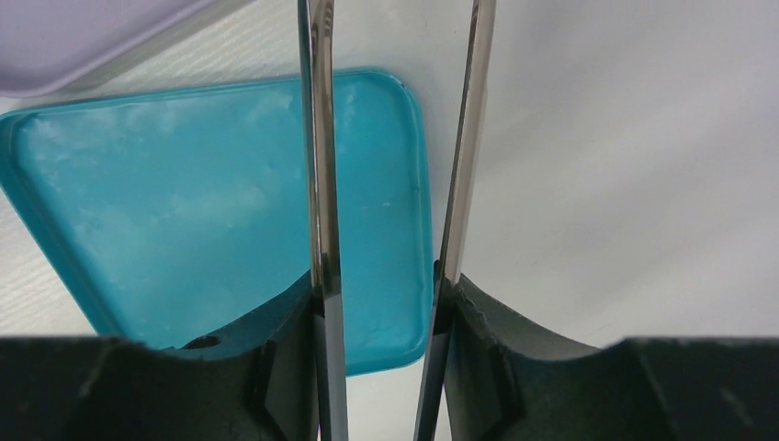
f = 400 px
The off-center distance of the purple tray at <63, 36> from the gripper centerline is 125 mm to the left.
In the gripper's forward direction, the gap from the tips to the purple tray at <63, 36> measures 72 mm.
